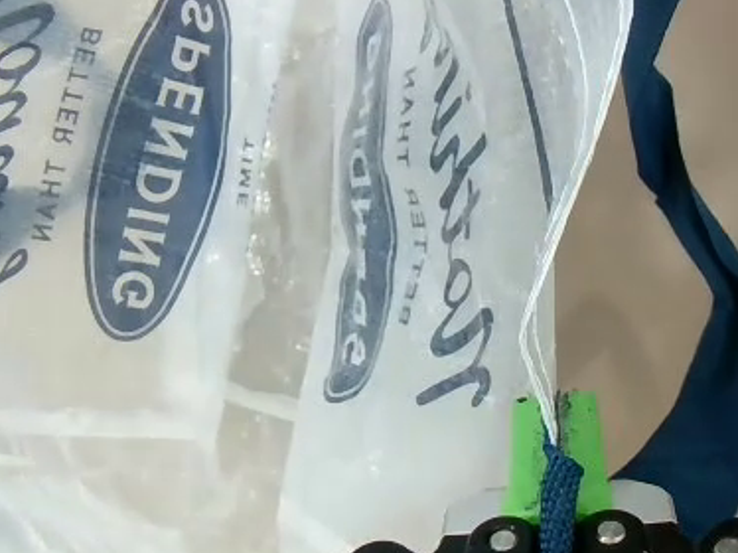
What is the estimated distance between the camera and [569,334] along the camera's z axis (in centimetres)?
32.6

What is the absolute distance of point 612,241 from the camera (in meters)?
0.320

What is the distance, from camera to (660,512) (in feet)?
0.367

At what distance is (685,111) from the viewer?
30.9 cm

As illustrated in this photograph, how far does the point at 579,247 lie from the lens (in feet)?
1.069

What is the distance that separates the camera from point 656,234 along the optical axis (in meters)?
0.312

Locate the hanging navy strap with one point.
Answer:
(703, 364)

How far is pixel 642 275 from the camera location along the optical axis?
31.3cm

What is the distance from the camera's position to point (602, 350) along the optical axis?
1.045ft
